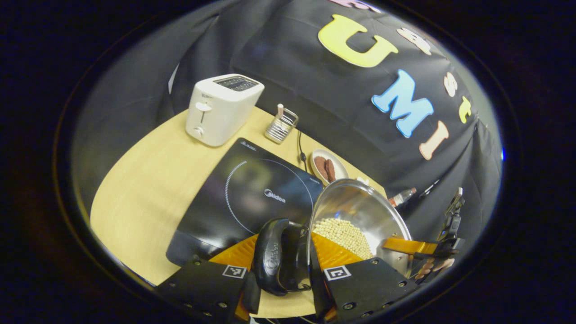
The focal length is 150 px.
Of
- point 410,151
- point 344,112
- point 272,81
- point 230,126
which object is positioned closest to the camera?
point 230,126

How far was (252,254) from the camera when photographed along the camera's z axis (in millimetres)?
90

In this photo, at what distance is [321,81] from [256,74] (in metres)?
0.27

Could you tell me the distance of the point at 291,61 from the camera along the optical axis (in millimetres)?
420

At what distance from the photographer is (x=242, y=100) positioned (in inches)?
10.52

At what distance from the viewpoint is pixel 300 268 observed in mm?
88

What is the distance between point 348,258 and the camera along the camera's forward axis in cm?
8.2

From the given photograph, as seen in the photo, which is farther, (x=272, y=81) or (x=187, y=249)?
(x=272, y=81)

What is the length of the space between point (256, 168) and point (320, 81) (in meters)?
0.47

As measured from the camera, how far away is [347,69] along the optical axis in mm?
412

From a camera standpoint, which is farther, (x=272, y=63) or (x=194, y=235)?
(x=272, y=63)

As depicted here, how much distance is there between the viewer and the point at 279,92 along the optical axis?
533mm

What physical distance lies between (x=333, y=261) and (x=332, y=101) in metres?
0.62

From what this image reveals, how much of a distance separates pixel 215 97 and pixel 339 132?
57.2 cm

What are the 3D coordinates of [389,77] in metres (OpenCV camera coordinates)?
(0.439, -0.429, 0.381)

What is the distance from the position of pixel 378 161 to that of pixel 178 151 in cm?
92.9

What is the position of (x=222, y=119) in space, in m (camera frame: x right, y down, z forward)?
(-0.136, -0.110, 0.264)

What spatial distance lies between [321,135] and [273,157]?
408 mm

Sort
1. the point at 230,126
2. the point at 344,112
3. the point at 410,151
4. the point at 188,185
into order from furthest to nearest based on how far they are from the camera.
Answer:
1. the point at 410,151
2. the point at 344,112
3. the point at 230,126
4. the point at 188,185

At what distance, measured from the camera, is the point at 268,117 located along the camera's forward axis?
0.58 metres

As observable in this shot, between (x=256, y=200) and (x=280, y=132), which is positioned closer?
(x=256, y=200)

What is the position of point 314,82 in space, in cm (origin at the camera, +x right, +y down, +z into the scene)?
(10.7, -37.8, 48.1)

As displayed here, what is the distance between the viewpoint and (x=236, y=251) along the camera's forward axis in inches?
3.69
